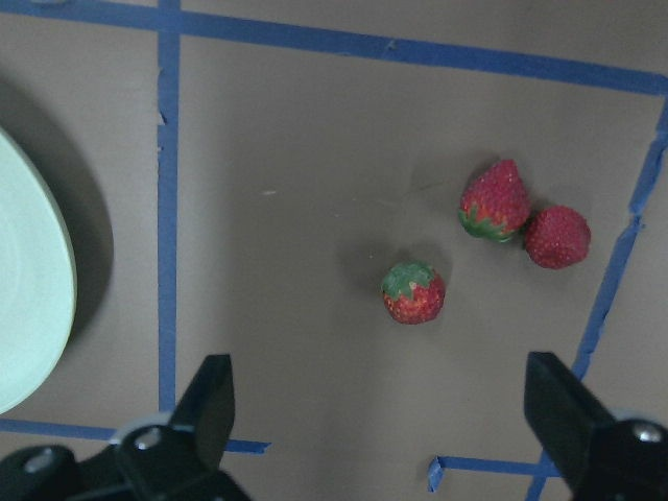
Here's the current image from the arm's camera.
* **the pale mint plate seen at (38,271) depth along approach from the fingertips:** 8 centimetres.
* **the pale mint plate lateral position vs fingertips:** 16 centimetres left.
